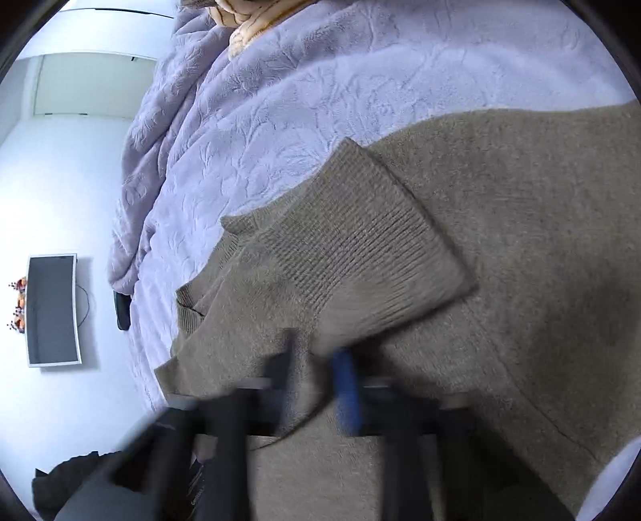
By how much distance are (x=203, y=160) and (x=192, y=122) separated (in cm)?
7.6

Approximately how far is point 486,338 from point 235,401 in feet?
0.30

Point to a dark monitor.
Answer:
[52,308]

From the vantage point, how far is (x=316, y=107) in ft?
0.42

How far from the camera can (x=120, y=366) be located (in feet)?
3.60

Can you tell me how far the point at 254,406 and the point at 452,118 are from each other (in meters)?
0.13

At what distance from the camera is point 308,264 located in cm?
11.9

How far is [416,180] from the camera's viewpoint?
3.58 inches

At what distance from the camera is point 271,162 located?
0.16 metres

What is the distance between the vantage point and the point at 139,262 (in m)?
0.45

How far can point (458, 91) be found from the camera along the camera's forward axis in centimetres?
7.4

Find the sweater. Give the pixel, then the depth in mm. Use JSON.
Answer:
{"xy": [521, 224], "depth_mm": 65}

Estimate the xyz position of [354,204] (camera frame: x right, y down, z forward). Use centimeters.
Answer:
(1.8, -3.0, 10.4)

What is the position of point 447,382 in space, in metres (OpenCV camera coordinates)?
(0.053, 0.044, 0.080)

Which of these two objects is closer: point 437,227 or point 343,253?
point 437,227

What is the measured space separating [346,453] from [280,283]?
4.20 inches

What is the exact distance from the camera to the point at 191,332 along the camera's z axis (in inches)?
8.94

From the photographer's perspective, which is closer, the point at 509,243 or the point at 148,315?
the point at 509,243

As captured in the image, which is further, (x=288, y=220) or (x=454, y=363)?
(x=288, y=220)
